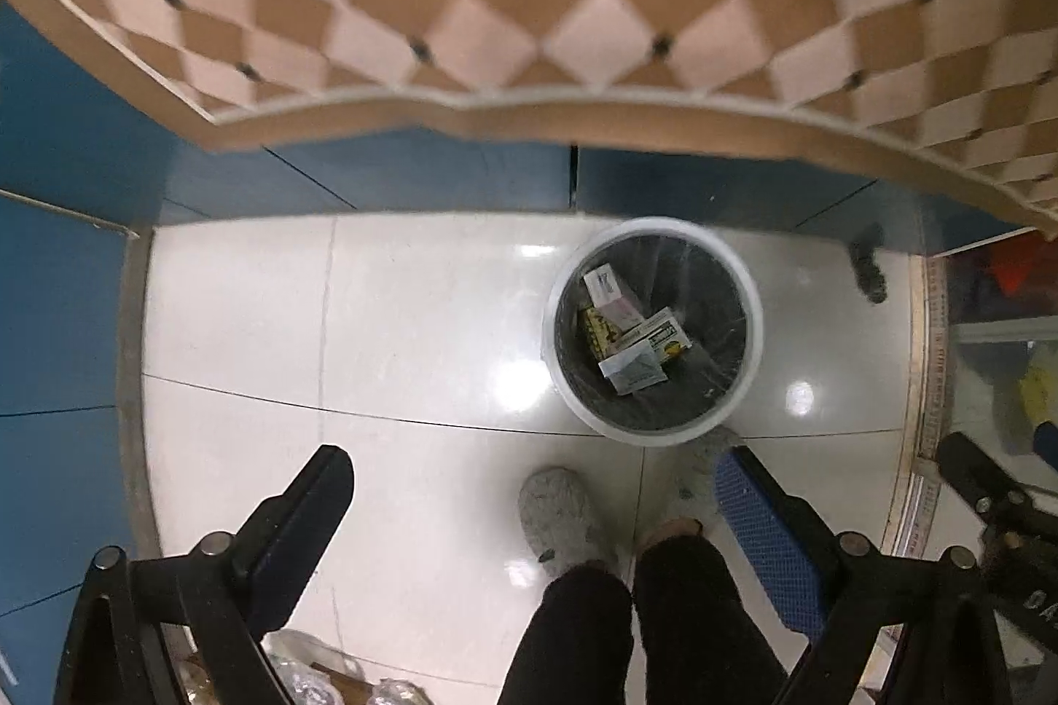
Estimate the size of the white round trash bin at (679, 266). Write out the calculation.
Actual size ≈ 25.2 cm
Edges: (594, 236), (713, 427)
Size in the image = sqrt((713 - 594)^2 + (427 - 236)^2) = 225 px
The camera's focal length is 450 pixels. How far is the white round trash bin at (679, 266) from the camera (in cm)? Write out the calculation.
Depth = focal length * actual size / size in the image = 450 * 25.2 / 225 = 50.4 cm
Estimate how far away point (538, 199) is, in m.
0.629
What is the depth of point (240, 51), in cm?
19.1
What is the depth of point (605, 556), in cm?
64.4
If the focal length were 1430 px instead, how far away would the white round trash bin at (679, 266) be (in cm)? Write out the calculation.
Depth = focal length * actual size / size in the image = 1430 * 25.2 / 225 = 160.2 cm
